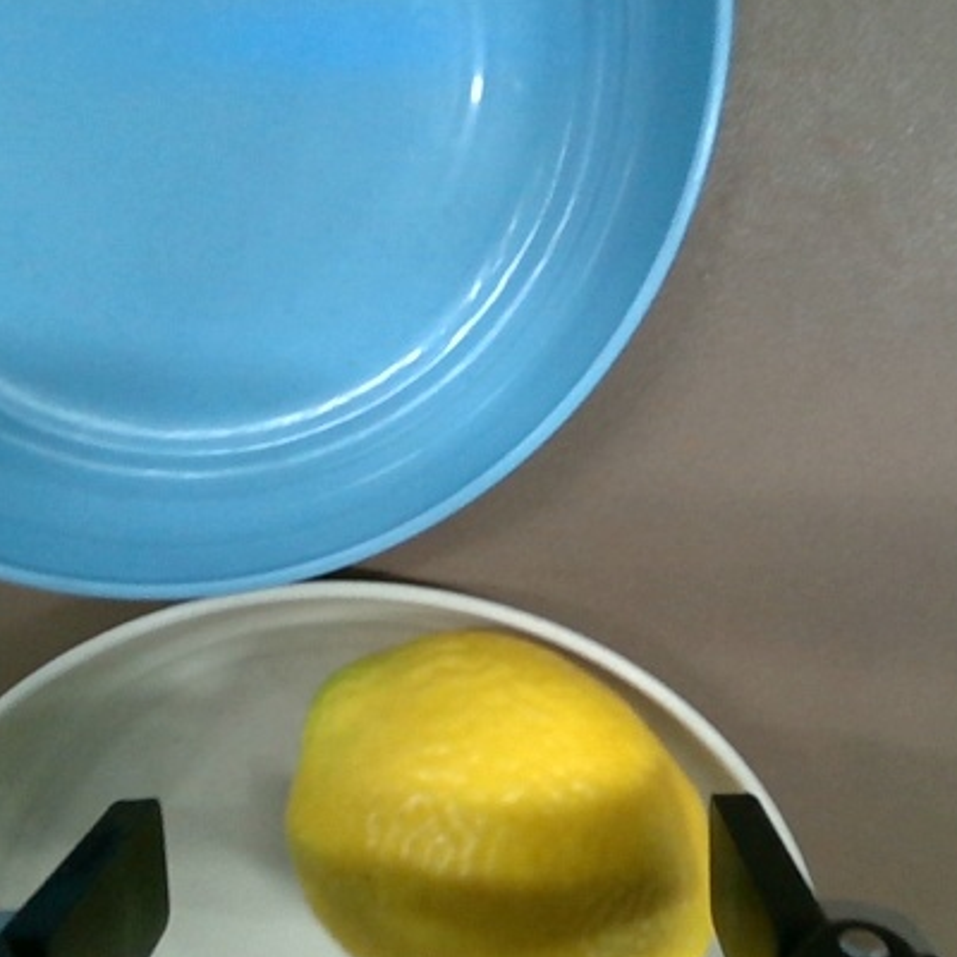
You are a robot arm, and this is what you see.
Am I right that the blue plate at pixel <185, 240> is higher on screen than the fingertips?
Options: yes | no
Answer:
yes
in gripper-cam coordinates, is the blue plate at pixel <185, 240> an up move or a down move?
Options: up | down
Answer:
up
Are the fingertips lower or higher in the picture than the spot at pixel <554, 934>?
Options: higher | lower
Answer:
higher
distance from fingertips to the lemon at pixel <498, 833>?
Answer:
13 mm
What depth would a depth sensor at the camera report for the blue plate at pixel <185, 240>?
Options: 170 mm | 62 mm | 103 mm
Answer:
170 mm
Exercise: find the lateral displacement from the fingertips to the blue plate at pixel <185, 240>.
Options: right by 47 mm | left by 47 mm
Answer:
left by 47 mm
